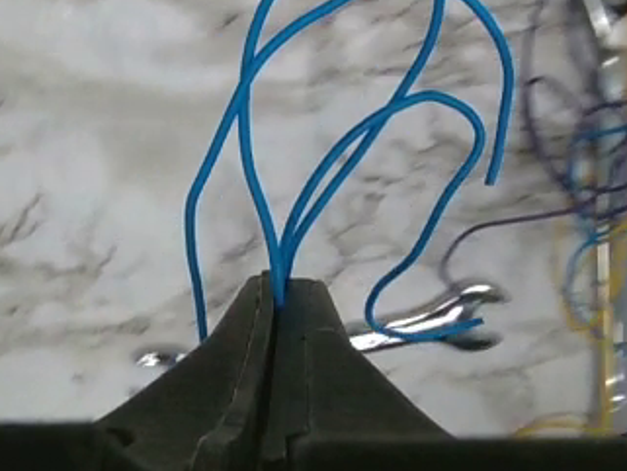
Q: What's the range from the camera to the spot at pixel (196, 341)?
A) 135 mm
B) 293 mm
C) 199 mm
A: B
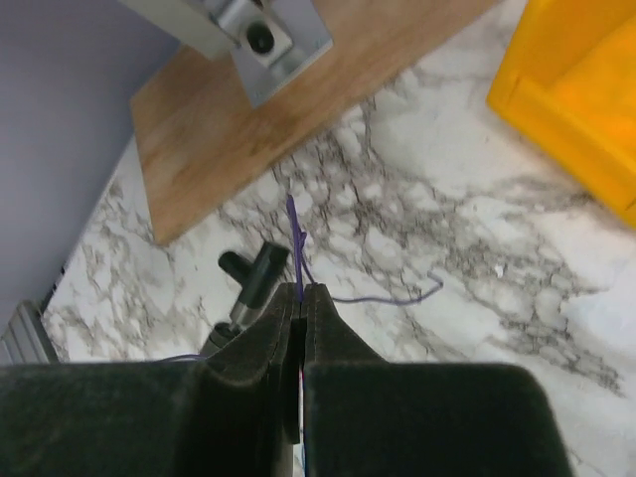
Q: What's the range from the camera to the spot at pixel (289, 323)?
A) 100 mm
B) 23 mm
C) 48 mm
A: A
